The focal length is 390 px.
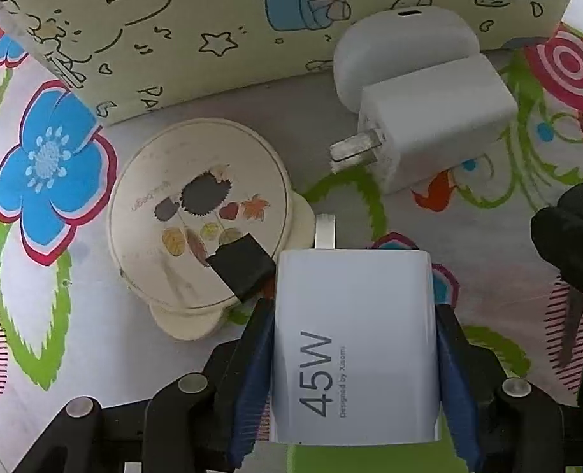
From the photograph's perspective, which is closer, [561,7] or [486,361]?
[486,361]

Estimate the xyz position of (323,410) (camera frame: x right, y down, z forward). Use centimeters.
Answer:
(0.7, 4.4, 9.2)

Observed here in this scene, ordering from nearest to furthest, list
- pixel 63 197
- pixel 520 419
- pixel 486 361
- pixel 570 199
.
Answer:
pixel 520 419
pixel 486 361
pixel 570 199
pixel 63 197

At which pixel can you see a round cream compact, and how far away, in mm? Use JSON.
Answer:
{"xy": [199, 213], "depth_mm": 137}

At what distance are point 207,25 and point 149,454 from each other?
115mm

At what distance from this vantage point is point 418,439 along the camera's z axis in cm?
8.6

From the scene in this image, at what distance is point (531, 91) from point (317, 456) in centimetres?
17.1

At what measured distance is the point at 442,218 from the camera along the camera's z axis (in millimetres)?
134

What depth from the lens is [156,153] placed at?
0.148 metres

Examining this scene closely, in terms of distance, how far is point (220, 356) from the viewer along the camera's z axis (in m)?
0.095

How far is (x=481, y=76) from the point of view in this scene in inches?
4.15

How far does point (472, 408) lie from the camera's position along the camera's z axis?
6.8cm

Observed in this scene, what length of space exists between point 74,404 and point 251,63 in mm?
121

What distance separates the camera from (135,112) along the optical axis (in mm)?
149

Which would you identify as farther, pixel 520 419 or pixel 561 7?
pixel 561 7

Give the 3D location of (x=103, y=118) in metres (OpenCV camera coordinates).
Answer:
(-0.082, -0.048, 0.149)

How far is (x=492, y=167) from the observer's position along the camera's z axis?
13.6cm

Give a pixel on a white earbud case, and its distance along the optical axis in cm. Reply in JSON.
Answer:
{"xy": [403, 41], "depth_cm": 10.7}

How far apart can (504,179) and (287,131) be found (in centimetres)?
8.7
